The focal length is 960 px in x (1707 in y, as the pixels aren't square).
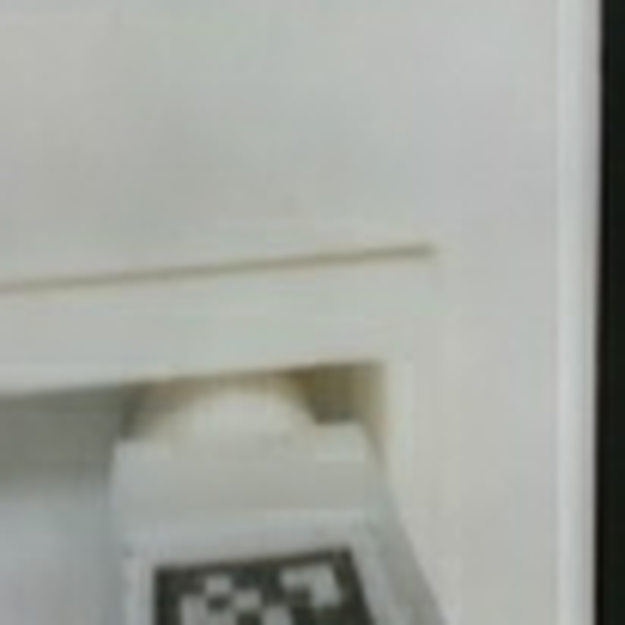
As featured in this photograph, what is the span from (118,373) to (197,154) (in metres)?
0.018

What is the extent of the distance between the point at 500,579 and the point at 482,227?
0.086 feet

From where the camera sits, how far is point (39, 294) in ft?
0.375

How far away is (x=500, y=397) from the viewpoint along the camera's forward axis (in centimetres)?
12.5

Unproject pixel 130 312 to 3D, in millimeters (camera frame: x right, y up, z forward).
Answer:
(-22, 0, 116)

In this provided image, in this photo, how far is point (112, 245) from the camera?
0.115m

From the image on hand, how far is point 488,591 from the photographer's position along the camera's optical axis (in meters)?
0.128

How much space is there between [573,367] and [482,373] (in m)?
0.012

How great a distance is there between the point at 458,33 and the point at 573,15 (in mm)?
15

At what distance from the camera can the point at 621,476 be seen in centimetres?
15.8

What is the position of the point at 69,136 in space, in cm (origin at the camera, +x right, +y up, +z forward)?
(-2.9, 1.2, 11.3)

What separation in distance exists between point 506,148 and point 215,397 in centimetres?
4.0

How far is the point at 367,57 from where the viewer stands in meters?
0.118

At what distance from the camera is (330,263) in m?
0.120

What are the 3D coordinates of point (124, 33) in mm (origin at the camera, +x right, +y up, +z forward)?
(-22, 19, 112)

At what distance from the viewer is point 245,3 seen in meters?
0.114

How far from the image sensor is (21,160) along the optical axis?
112 mm

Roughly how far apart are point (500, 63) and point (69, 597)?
78 mm
